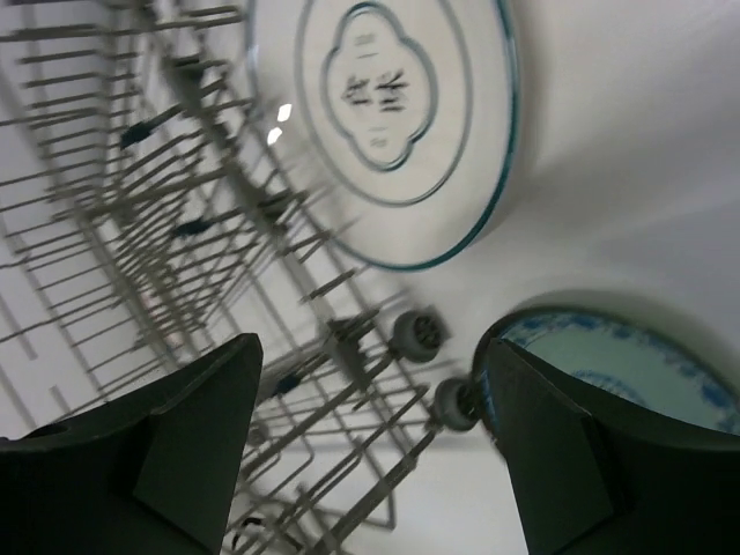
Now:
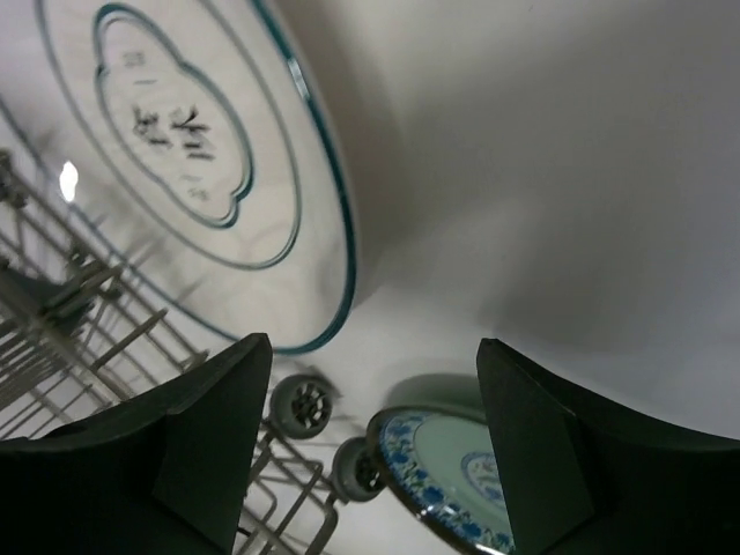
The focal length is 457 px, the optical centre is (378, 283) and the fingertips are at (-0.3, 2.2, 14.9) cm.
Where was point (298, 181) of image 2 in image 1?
[468, 126]
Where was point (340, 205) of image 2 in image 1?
[508, 138]
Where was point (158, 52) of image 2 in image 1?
[386, 32]
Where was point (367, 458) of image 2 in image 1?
[465, 393]
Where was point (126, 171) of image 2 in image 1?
[321, 131]
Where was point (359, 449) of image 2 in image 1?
[459, 383]
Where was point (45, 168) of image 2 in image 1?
[263, 125]
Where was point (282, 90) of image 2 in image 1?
[480, 48]
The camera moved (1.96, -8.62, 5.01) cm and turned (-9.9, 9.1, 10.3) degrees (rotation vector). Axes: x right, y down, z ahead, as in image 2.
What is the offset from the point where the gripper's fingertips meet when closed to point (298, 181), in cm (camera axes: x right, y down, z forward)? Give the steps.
In image 1: (468, 126)
Lens distortion: small
Corrected for the turn = (468, 126) rotated by (9.9, -9.1, -10.3) degrees = (360, 26)
Shift in y = 26 - 181 = -155 px
Pixels from centre = 26 - 283 = -257 px
Depth = (focal length · move down - pixels from centre · move ahead) / shift = (457 · (-8.62) - (-257) · 5.01) / (-155) = (-3939.34 - (-1287.57)) / (-155) = -2651.77 / (-155) = 17.1 cm
Right of the camera = (x - centre x) · depth / focal length = (298 - 378) · 17.1 / 457 = -3.0 cm
Down from the camera = (y - centre y) · depth / focal length = (181 - 283) · 17.1 / 457 = -3.8 cm
From the fingertips = (right, down, depth) - fingertips = (-3.0, -3.8, 17.1) - (-0.3, 2.2, 14.9) = (-2.7, -6.0, 2.2) cm
Is that point where the fingertips would close? no
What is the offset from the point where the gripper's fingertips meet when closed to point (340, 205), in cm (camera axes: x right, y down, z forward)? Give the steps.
In image 1: (508, 138)
Lens distortion: small
Corrected for the turn = (508, 138) rotated by (9.9, -9.1, -10.3) degrees = (403, 35)
Shift in y = 35 - 205 = -170 px
Pixels from centre = 35 - 283 = -248 px
Depth = (focal length · move down - pixels from centre · move ahead) / shift = (457 · (-8.62) - (-248) · 5.01) / (-170) = (-3939.34 - (-1242.48)) / (-170) = -2696.86 / (-170) = 15.9 cm
Right of the camera = (x - centre x) · depth / focal length = (340 - 378) · 15.9 / 457 = -1.3 cm
Down from the camera = (y - centre y) · depth / focal length = (205 - 283) · 15.9 / 457 = -2.7 cm
From the fingertips = (right, down, depth) - fingertips = (-1.3, -2.7, 15.9) - (-0.3, 2.2, 14.9) = (-1.0, -4.9, 1.0) cm
Is that point where the fingertips would close? no
